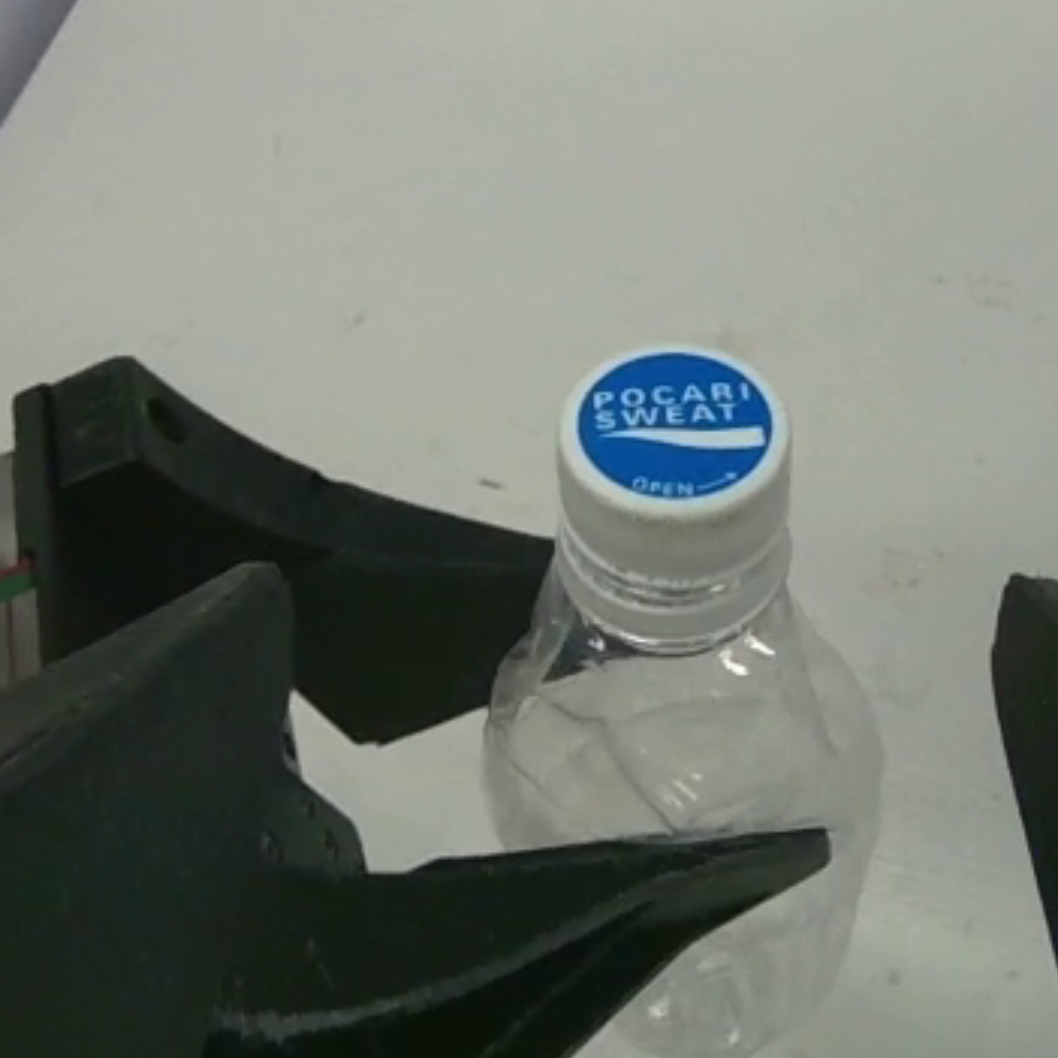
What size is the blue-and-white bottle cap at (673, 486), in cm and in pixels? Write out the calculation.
Physical size ~ 3.0 cm
Edge pixels: (673, 348), (673, 583)
Size in the image = 583 - 348 = 235 px
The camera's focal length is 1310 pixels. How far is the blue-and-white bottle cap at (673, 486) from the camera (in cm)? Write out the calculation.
Distance = focal length * physical size / size in the image = 1310 * 3.0 / 235 = 16.7 cm
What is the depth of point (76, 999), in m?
0.095
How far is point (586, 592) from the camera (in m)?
0.181
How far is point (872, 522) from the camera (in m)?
0.566
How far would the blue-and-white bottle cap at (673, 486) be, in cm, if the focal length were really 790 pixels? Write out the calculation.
Distance = focal length * physical size / size in the image = 790 * 3.0 / 235 = 10.1 cm
